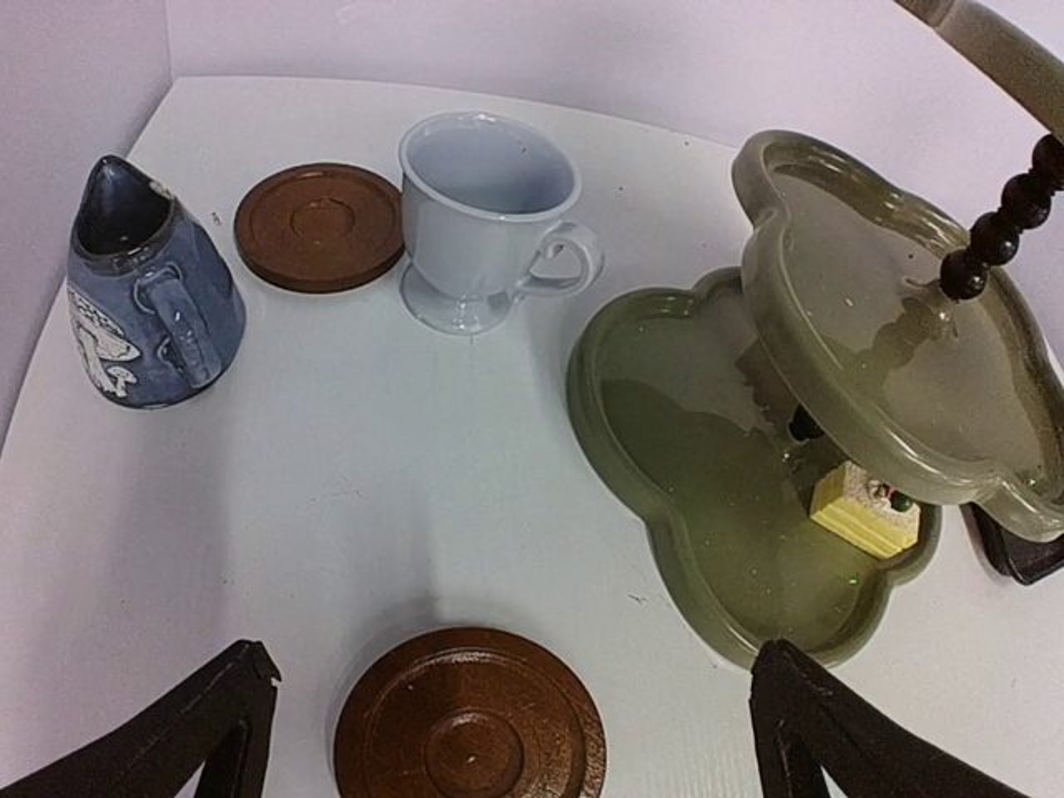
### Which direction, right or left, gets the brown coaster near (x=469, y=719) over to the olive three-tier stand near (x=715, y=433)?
right

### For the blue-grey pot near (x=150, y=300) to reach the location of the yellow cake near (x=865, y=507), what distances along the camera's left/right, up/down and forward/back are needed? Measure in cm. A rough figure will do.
35 centimetres to the right; 10 centimetres down; 8 centimetres forward

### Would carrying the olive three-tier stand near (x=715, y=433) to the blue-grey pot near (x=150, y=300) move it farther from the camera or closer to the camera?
closer

